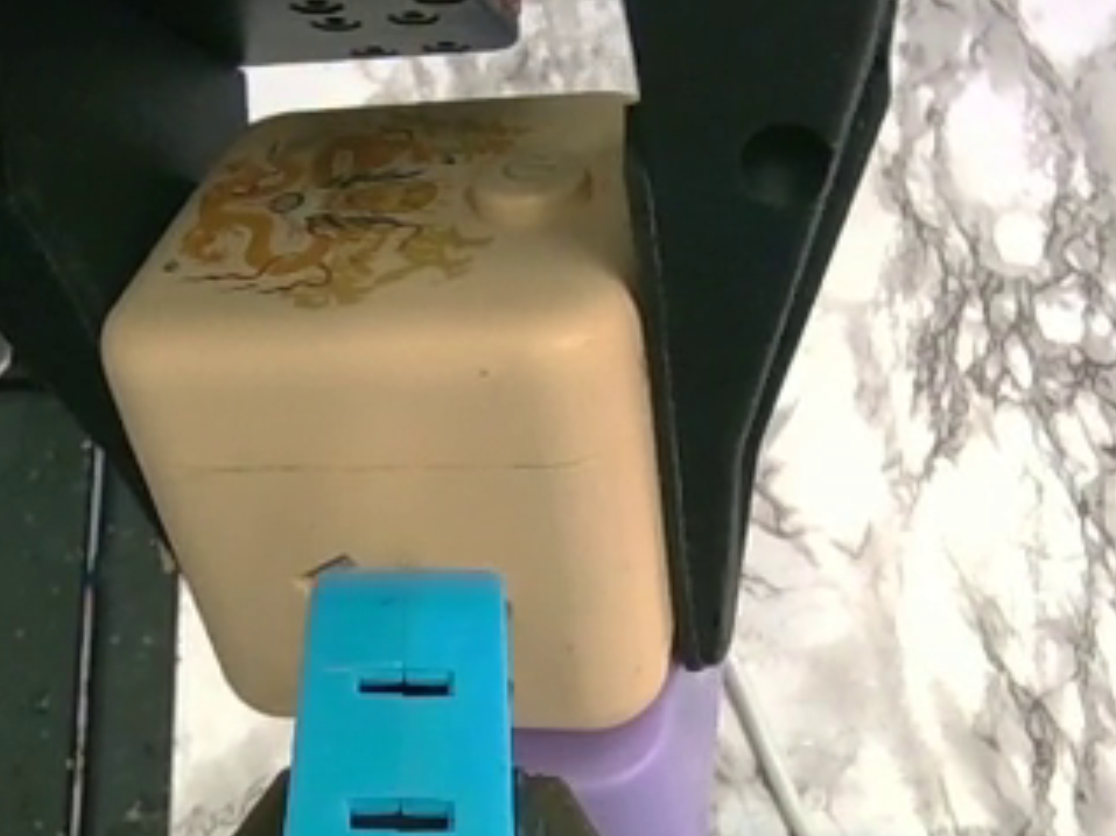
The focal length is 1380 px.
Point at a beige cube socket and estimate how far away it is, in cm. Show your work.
Pixel: (372, 351)
Edges: (137, 449), (649, 403)
Size in pixels = √((649 − 137)² + (449 − 403)²) = 514 px
Physical size ≈ 5.4 cm
Distance = focal length × physical size / size in pixels = 1380 × 5.4 / 514 = 14.5 cm
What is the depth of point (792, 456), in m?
0.534
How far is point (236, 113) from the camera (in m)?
0.180
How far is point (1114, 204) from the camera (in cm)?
60.6
